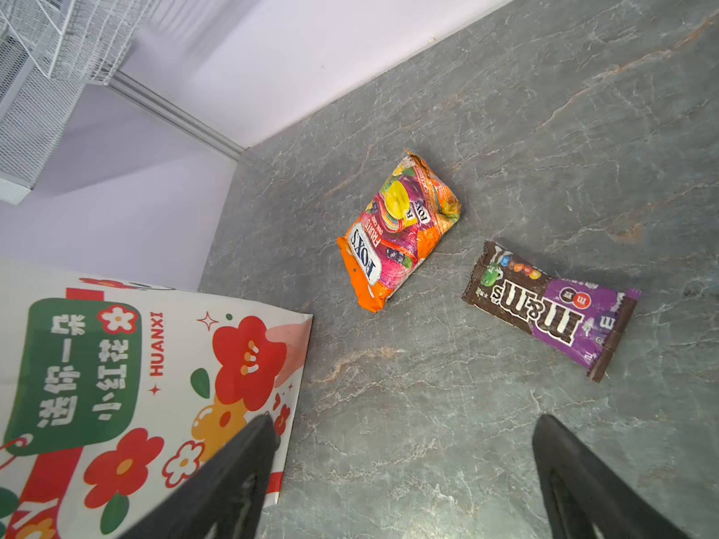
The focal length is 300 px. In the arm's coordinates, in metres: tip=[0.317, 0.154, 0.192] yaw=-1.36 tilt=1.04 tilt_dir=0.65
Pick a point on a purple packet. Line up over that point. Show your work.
Purple packet: at (576, 315)
Where the gripper would land: (541, 414)
Error right in the image ~ 0.040 m
Error up in the image ~ 0.060 m
Image right, in the arm's axes = (cos(yaw), sin(yaw)) = (cos(-1.36), sin(-1.36)) = (0.209, -0.978)
Image up, in the arm's axes = (-sin(yaw), cos(yaw)) = (0.978, 0.209)
Move = error right * image right + error up * image up = 0.040 * (0.209, -0.978) + 0.060 * (0.978, 0.209) = (0.067, -0.027) m
Target = tip + move = (0.317, 0.154) + (0.067, -0.027) = (0.384, 0.127) m
Length of the move = sqrt(0.067**2 + (-0.027)**2) = 0.072 m
Lined up before the move (within 0.02 m)? 0.072 >= 0.02, so no
